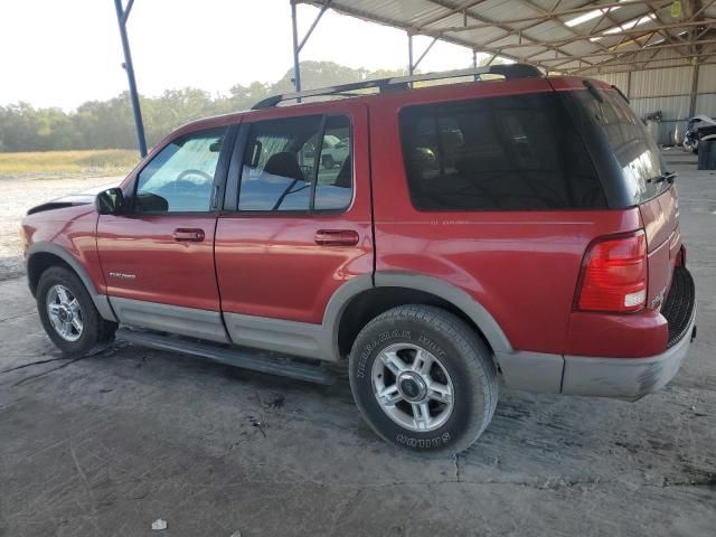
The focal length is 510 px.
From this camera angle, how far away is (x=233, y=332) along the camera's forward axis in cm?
334

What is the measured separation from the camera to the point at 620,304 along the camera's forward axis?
2156 millimetres

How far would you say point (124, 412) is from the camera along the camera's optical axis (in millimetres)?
3391

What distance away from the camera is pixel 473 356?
8.16 ft

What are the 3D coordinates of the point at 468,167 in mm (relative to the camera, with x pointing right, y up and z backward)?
(522, 479, -2428)

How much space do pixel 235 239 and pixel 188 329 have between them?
86 cm

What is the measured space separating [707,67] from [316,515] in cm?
3448

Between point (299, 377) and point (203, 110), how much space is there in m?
43.7

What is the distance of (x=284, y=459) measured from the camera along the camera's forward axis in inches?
110

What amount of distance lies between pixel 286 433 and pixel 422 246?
142 cm

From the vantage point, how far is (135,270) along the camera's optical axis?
3.65 metres

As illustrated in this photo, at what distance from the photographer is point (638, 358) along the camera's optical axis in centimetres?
220

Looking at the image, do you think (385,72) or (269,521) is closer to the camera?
(269,521)

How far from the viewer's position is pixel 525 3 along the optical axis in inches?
589

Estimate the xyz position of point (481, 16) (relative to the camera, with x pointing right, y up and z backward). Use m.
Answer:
(3.69, 7.54, -15.32)

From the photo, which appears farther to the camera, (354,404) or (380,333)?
(354,404)

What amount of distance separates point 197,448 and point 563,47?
25785 millimetres

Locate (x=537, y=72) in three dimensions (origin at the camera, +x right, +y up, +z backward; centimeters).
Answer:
(85, 93, -242)

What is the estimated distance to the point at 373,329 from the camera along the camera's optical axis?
2.72 metres

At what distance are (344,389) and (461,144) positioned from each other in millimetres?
1895

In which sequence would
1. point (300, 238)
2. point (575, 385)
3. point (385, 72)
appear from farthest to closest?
point (385, 72), point (300, 238), point (575, 385)

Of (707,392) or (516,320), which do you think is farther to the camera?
(707,392)

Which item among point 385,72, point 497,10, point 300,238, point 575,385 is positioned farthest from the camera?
point 385,72
